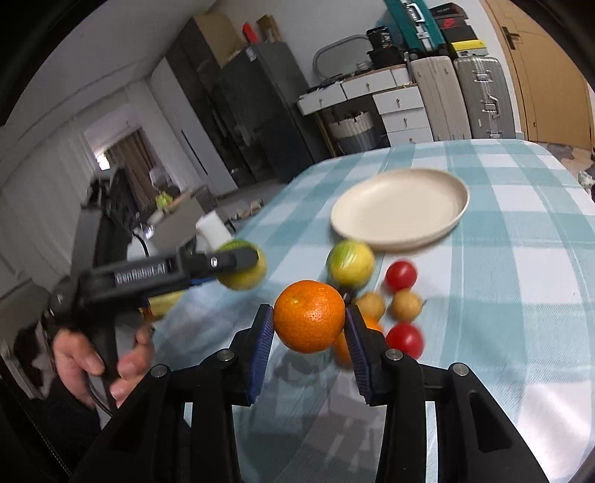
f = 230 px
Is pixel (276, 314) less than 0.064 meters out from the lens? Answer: no
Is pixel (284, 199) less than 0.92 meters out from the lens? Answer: yes
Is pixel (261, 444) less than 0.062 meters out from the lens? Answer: no
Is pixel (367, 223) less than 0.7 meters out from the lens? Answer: yes
